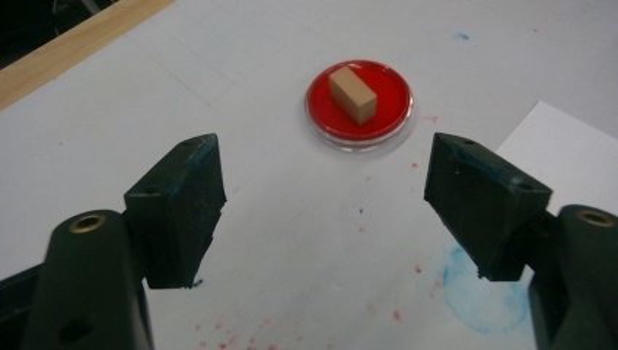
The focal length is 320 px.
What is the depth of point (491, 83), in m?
0.246
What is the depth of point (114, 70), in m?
0.302
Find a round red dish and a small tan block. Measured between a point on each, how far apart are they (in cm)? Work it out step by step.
Round red dish: pixel (379, 118), depth ~ 22.5 cm
Small tan block: pixel (353, 91), depth ~ 20.9 cm
Difference in the image plane ~ 2.6 cm
Depth difference = 22.5 - 20.9 = 1.6 cm
Straight-line distance = sqrt(difference in the image plane**2 + depth difference**2) = sqrt(2.6**2 + 1.6**2) = 3.1 cm
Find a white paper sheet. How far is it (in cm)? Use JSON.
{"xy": [563, 150], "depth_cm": 21.3}
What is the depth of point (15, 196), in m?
0.243
